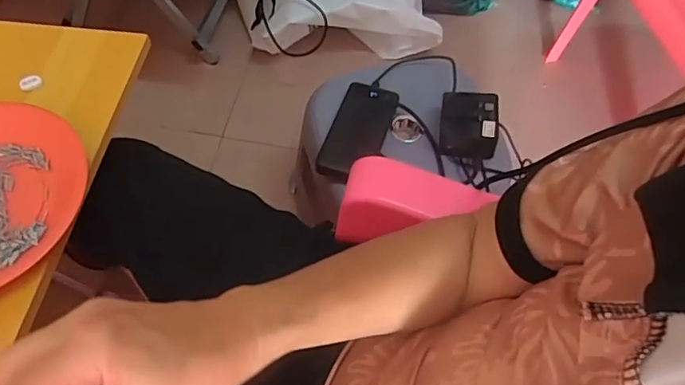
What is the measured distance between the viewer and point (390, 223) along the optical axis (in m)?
0.482

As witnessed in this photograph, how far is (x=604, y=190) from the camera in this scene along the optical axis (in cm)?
30.0

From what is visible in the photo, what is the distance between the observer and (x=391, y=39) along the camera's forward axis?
1147mm

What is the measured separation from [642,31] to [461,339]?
1046 mm

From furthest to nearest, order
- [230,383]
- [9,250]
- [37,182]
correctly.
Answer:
1. [37,182]
2. [9,250]
3. [230,383]

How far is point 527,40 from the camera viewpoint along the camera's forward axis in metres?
1.222

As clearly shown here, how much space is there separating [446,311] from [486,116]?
366 mm

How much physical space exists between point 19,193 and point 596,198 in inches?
17.85

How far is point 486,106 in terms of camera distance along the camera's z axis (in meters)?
0.704

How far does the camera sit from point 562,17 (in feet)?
4.019

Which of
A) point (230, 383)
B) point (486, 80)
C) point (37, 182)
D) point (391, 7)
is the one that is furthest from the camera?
point (486, 80)

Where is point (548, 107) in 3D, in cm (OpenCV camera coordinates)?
(44.1, -18.5, 118.9)

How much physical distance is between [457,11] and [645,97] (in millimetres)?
426

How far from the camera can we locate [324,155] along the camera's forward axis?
689 mm

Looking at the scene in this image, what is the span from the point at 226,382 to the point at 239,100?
904 mm

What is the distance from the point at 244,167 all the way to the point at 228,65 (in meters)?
0.255

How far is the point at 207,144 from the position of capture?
3.503 feet

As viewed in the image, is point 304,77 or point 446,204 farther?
point 304,77

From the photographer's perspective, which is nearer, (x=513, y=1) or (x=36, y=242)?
(x=36, y=242)

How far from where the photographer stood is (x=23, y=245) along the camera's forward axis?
0.415m

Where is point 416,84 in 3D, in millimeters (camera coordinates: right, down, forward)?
(104, -154, 767)

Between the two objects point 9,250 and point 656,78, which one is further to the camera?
point 656,78

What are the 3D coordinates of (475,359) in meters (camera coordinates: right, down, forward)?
(0.080, 0.101, 0.333)
